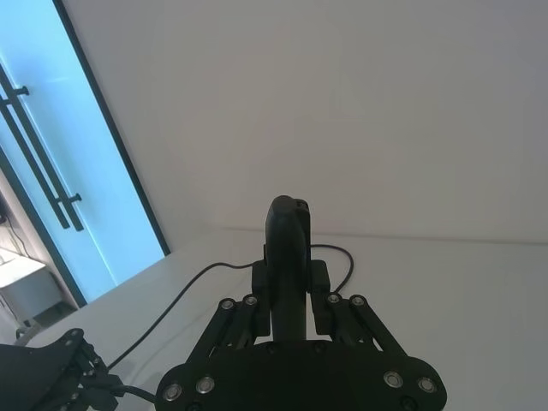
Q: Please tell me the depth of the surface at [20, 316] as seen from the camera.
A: Approx. 2238 mm
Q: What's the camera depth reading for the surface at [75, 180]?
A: Approx. 1540 mm
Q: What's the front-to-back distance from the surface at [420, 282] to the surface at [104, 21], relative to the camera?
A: Approx. 402 mm
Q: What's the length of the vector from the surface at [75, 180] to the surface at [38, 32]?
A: Approx. 621 mm
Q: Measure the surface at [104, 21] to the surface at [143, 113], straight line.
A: Approx. 248 mm
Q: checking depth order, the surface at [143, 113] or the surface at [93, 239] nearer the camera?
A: The surface at [143, 113]
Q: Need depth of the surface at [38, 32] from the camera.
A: Approx. 1168 mm
